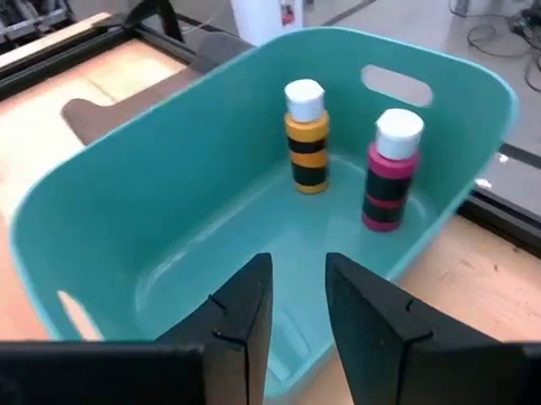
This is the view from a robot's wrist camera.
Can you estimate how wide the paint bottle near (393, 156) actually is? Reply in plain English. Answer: I'd say 2.9 centimeters.
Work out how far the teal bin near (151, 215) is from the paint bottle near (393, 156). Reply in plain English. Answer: ~18.2 centimeters
